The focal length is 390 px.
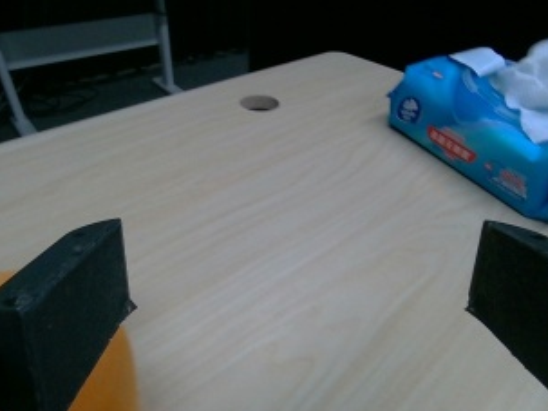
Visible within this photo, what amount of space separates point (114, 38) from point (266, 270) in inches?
74.77

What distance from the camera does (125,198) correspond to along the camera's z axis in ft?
1.08

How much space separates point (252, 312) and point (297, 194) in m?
0.13

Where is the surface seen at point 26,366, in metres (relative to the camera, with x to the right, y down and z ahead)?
(-0.038, 0.025, 0.059)

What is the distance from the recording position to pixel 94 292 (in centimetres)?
7.8

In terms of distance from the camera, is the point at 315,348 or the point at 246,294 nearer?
the point at 315,348

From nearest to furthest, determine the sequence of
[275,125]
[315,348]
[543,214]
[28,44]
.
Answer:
1. [315,348]
2. [543,214]
3. [275,125]
4. [28,44]

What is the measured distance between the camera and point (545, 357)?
0.08 m

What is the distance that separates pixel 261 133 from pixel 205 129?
0.202 ft

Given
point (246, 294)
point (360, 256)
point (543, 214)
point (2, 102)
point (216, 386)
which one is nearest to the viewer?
point (216, 386)

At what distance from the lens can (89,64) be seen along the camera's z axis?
2124 mm

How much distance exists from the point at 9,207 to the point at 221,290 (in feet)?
0.65

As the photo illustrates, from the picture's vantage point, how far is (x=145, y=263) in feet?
0.90

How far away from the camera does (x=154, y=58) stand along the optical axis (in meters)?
2.31

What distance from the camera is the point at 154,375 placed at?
0.21 m

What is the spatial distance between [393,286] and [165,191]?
0.20 m

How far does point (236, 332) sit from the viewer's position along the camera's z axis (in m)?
0.24

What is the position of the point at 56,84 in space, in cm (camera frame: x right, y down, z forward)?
(-115.8, -64.6, 206.2)

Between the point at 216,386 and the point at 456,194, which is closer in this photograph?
the point at 216,386

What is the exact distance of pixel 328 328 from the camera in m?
0.24

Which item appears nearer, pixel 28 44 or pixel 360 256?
pixel 360 256

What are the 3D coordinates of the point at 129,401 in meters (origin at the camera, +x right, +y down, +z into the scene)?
(-0.075, 0.102, 0.200)

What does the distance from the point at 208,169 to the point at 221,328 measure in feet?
0.57
